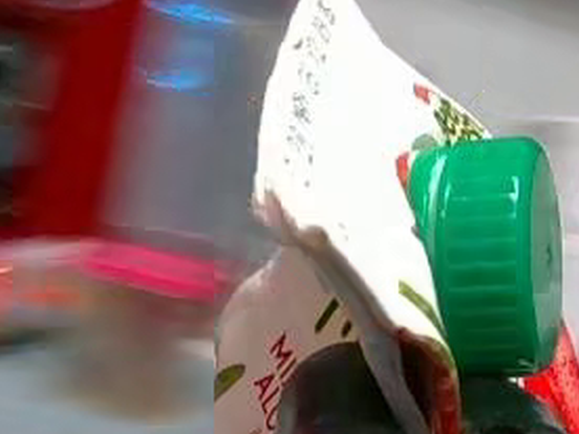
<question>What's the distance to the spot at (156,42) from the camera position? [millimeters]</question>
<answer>564 millimeters</answer>
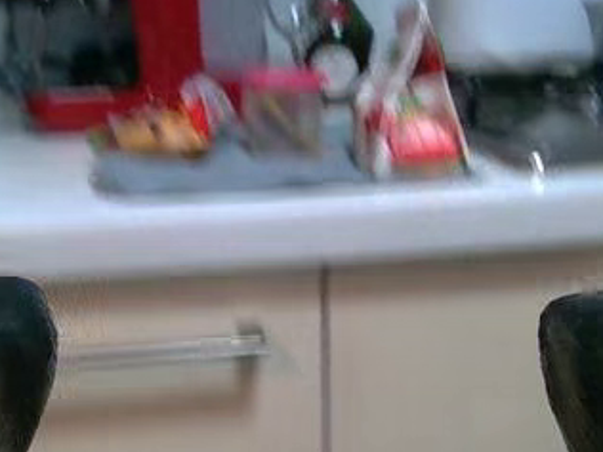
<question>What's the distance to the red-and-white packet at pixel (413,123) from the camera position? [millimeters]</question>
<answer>541 millimeters</answer>
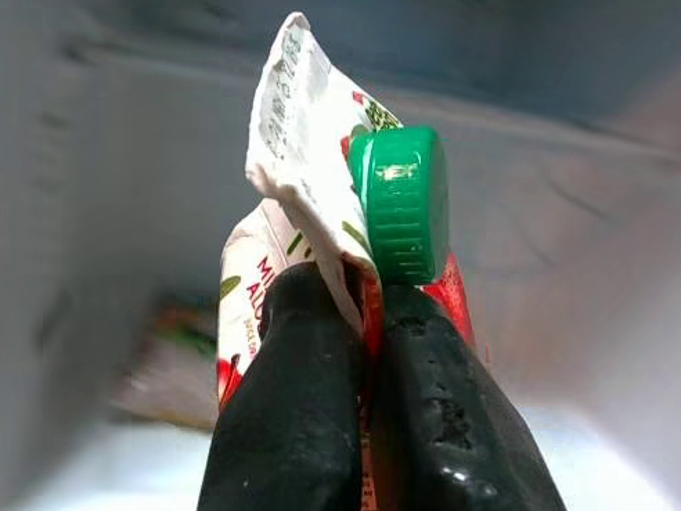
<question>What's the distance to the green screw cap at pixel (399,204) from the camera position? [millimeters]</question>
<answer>84 millimeters</answer>
